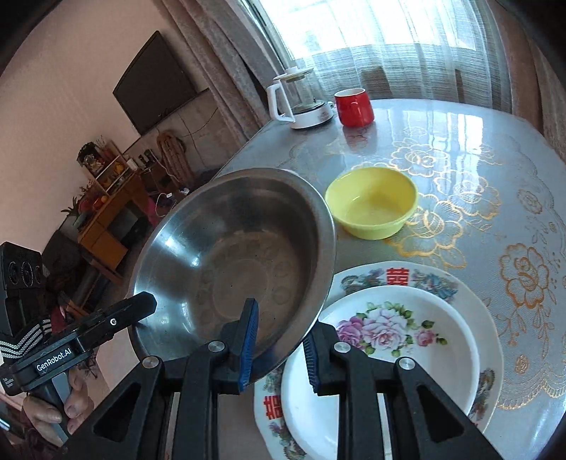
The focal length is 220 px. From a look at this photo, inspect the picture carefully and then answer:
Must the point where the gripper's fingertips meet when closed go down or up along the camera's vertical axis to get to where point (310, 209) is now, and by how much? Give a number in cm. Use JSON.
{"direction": "up", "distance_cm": 6.0}

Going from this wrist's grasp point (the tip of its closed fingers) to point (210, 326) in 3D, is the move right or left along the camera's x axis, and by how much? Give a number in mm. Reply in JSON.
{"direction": "left", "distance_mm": 57}

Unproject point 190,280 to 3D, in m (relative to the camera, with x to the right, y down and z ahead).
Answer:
(-0.082, 0.030, 0.190)

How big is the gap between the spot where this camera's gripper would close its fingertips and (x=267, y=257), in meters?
0.057

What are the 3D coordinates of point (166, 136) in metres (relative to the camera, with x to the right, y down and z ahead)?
(-0.947, -0.938, 1.488)

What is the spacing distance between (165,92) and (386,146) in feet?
5.129

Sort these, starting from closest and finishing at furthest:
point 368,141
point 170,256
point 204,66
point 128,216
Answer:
point 170,256
point 368,141
point 204,66
point 128,216

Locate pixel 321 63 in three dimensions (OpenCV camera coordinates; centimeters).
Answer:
(18.6, -80.8, 69.1)

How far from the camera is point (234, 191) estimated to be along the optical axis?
182 mm

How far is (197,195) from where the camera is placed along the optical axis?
0.610ft

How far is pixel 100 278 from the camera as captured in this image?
2.030 metres

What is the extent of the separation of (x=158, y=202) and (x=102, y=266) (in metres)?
1.173

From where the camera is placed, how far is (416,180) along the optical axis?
0.885 feet

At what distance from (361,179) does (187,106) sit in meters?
1.523

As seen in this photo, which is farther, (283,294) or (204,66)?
(204,66)

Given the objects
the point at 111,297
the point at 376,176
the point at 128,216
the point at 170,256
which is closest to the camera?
the point at 170,256

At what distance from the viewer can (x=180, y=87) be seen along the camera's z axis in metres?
1.049

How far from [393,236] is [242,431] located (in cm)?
26.8

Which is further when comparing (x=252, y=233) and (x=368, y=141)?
(x=368, y=141)

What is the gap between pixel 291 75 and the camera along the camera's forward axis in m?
0.417

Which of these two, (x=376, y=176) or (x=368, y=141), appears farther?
(x=368, y=141)

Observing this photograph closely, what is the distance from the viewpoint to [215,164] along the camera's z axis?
159.7 cm

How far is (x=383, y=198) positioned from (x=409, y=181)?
50 millimetres

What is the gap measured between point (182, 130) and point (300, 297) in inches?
70.16

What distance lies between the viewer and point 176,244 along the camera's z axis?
19.0cm

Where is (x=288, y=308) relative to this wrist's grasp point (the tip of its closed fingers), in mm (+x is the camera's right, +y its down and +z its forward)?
(6, 6, 20)

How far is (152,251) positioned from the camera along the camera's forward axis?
0.177 m
